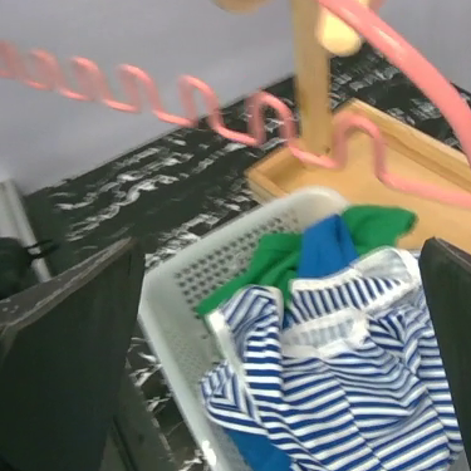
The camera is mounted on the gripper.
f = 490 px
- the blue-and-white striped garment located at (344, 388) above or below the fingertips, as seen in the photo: below
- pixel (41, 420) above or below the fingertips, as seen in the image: below
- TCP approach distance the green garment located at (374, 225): 23.0cm
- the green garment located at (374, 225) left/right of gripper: right
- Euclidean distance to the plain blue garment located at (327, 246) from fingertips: 38.3cm
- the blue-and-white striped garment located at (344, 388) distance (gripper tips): 29.1cm
